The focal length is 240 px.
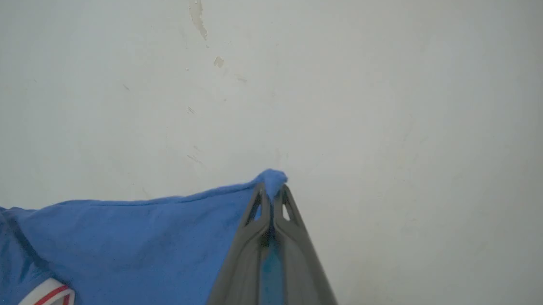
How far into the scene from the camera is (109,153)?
1.638ft

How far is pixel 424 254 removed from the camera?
1.631 ft

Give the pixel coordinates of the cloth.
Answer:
(134, 256)

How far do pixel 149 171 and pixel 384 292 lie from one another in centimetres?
60.8

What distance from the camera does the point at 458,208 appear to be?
17.65 inches

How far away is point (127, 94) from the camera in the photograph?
0.46m

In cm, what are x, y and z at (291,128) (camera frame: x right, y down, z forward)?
(3.7, -4.4, 43.4)

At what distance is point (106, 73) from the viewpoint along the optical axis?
1.476 ft

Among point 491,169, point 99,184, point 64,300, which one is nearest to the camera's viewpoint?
point 64,300

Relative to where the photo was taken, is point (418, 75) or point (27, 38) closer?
point (418, 75)

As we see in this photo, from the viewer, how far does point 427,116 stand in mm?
398

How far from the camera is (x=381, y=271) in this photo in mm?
527

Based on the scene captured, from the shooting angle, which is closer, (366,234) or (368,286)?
(366,234)

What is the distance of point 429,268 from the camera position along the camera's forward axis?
50.9cm

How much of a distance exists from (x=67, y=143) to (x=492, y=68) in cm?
81.2

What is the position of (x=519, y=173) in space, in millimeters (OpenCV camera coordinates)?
(451, 39, 410)

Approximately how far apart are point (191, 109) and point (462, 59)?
462 millimetres

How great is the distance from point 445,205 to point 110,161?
0.69 metres
